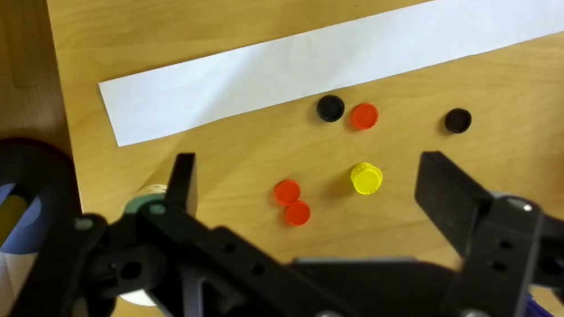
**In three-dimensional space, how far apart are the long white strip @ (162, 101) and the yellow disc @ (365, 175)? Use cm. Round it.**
Approximately 25 cm.

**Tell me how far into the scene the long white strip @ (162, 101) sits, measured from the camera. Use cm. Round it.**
Roughly 45 cm from the viewpoint.

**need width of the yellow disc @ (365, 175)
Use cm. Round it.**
I'd put it at 4 cm.

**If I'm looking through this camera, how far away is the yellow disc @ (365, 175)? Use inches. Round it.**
The camera is 19 in from the yellow disc @ (365, 175).

